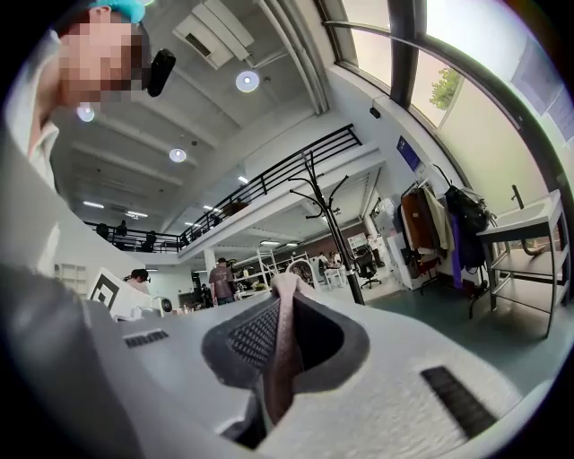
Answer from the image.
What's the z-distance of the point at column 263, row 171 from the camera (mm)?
Around 3655 mm.
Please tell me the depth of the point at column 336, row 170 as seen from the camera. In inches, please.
It's 97 in away.
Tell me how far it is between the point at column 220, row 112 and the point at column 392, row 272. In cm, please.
Looks like 735 cm.
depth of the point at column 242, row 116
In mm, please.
It's 3633 mm away.
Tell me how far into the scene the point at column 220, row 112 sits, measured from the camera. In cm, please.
Approximately 327 cm.
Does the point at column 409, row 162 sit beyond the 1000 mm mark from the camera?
Yes.
